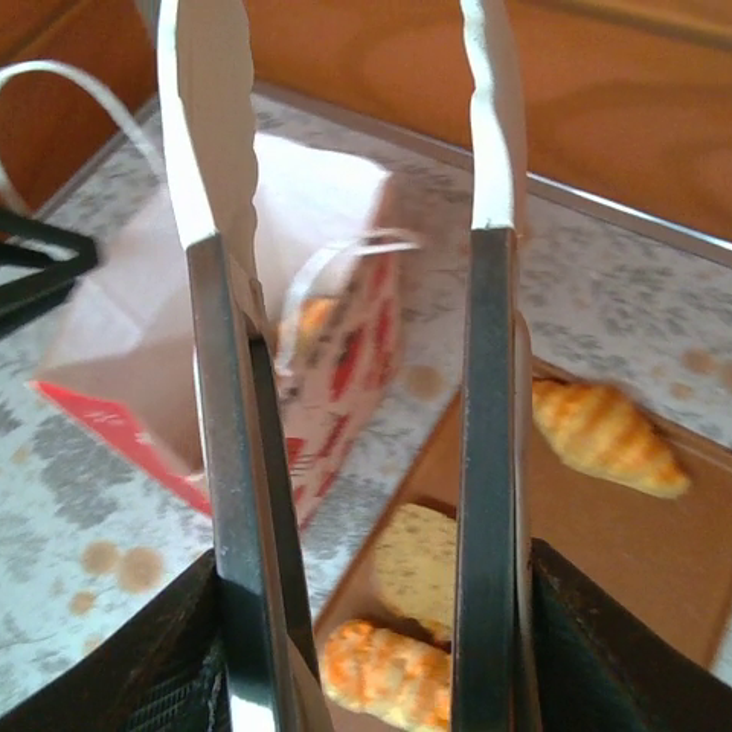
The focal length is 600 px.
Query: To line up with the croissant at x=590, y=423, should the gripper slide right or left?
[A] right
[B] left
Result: A
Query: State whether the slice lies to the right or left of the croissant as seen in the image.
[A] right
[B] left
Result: B
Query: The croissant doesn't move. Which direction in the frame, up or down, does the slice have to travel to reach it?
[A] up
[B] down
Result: A
